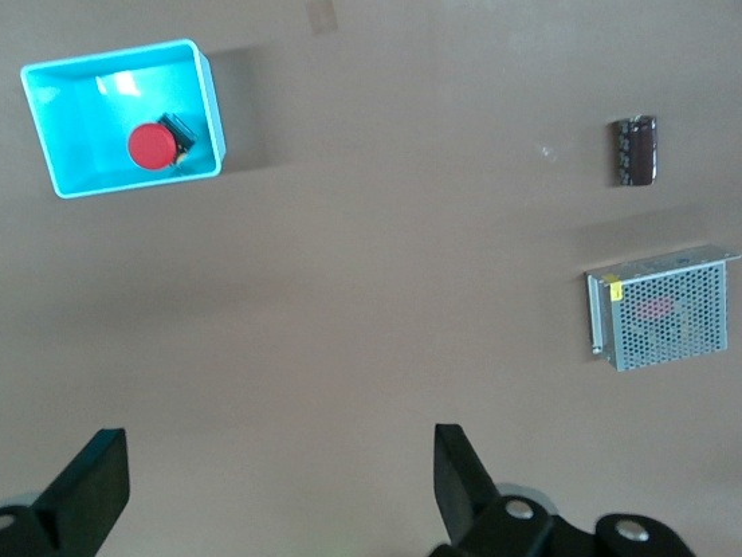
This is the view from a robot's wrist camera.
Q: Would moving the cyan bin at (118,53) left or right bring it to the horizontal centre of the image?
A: Right
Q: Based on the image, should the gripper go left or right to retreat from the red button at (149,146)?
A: Right
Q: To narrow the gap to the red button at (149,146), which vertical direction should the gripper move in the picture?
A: Up
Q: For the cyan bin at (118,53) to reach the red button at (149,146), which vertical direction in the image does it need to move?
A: Down
